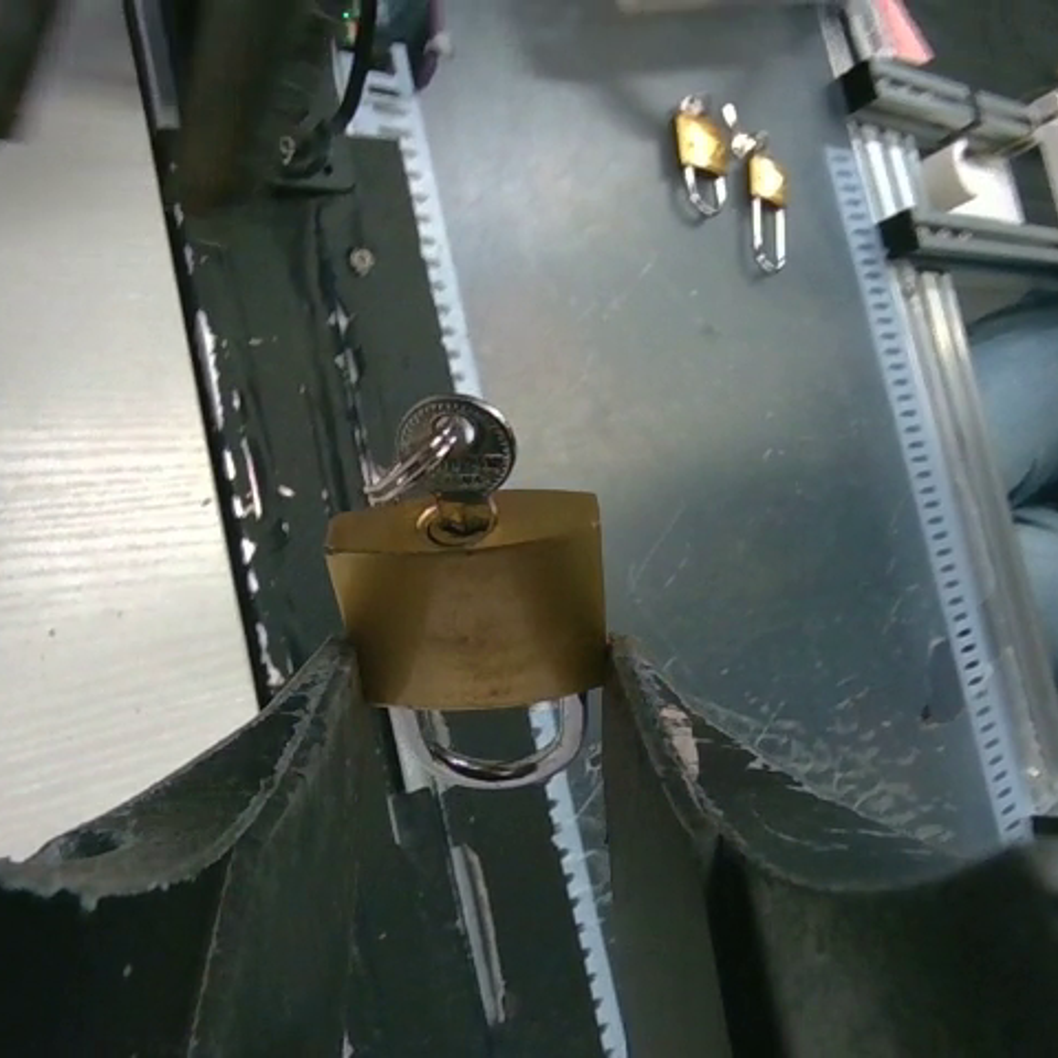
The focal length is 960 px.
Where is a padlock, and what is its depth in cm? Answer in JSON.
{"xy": [472, 594], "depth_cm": 12.4}
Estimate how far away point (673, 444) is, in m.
0.510
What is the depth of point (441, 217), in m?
0.449
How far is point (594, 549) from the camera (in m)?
0.129
